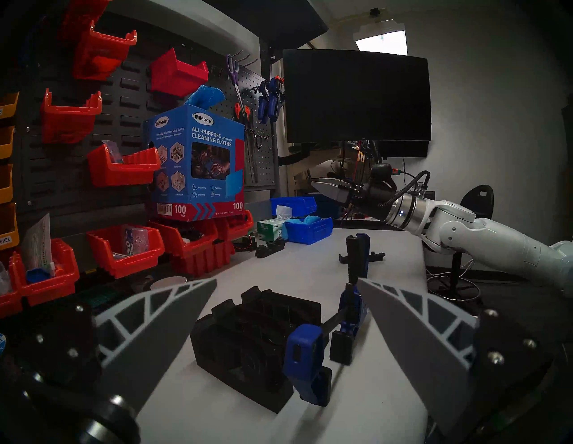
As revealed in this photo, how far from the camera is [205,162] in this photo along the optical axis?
0.457 meters

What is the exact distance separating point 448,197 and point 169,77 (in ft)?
8.584

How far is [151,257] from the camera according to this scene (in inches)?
15.22

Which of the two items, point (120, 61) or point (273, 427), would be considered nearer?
point (273, 427)

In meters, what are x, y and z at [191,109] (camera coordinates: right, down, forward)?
(-0.189, -0.228, 0.409)

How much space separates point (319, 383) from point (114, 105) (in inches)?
26.50

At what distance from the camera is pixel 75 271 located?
27.4 centimetres

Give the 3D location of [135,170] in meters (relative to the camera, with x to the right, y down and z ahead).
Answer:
(-0.280, -0.098, 0.375)

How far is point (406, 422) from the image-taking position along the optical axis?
0.163m

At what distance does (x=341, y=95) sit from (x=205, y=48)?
519 mm

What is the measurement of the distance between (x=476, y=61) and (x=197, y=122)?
2976mm

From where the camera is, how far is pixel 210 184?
0.475 m

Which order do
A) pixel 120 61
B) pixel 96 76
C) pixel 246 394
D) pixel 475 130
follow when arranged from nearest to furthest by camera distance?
pixel 246 394
pixel 120 61
pixel 96 76
pixel 475 130

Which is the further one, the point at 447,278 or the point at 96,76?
the point at 447,278

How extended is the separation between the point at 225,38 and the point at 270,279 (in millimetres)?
1067

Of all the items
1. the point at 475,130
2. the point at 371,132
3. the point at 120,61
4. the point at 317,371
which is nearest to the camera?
the point at 317,371

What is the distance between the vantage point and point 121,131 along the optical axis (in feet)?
1.548

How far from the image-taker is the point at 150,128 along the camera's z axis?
0.467m

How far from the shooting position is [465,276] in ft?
6.856

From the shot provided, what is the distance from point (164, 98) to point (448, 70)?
2.777 m

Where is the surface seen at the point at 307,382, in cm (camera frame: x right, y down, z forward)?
(1.6, 11.6, 14.7)

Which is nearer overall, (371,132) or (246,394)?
(246,394)

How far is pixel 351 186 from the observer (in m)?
0.424
